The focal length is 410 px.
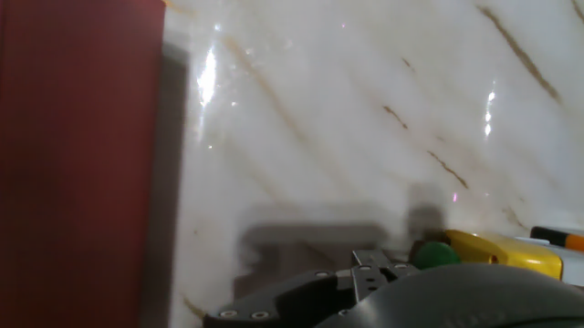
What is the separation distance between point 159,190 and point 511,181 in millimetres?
238

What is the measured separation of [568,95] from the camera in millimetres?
297

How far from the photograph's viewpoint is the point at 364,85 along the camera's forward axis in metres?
0.274

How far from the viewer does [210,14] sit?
257 mm

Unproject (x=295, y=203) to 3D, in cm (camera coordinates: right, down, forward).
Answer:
(-0.2, 2.5, 26.8)

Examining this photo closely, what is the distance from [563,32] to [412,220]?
0.174 m

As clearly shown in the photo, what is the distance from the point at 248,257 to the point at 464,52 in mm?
201

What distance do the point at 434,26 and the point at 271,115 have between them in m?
0.127

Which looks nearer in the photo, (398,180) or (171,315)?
(171,315)

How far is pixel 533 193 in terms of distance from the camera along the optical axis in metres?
0.294

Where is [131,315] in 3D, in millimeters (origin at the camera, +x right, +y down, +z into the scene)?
(-97, 88, 242)

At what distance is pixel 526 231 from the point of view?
0.964 feet

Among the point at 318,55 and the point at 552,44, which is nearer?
the point at 318,55

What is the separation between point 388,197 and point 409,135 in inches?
1.74

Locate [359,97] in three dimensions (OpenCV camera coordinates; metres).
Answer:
(0.041, -0.045, 0.273)

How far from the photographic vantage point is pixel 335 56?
27.0 centimetres

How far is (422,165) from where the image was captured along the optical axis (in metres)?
0.281

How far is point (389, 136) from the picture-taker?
0.277 meters

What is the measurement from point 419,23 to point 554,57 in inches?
4.08

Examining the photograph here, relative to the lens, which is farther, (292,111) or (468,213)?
(468,213)

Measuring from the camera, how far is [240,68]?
10.27 inches
